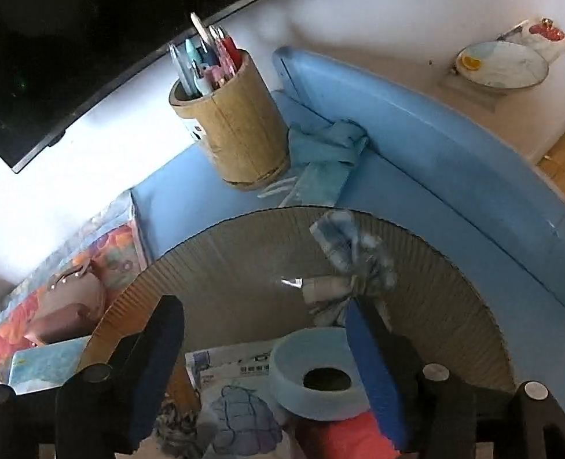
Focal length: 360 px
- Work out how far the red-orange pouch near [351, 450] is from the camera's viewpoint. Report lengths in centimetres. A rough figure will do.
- 16 centimetres.
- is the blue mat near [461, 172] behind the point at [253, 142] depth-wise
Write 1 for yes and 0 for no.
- 0
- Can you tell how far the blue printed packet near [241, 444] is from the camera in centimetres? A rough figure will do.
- 17 centimetres.
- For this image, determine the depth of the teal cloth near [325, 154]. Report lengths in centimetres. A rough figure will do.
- 34 centimetres.
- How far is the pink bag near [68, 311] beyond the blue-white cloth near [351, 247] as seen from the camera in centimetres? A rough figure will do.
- 9 centimetres.
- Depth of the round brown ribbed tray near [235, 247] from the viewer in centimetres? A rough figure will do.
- 26 centimetres.
